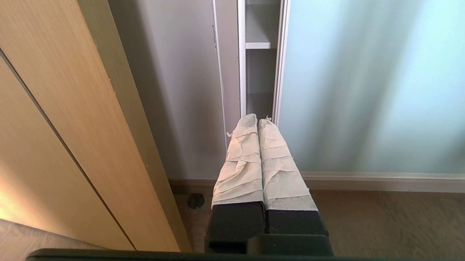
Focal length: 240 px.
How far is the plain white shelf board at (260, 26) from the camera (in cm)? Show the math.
True size ≈ 7.5 cm
Endpoints: (245, 26), (278, 26)
Apparent size = 278 - 245 = 33 px
Depth = focal length × true size / apparent size = 240 × 7.5 / 33 = 54.5 cm
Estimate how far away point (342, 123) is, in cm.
72.0
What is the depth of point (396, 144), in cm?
76.4
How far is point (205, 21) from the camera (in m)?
0.517
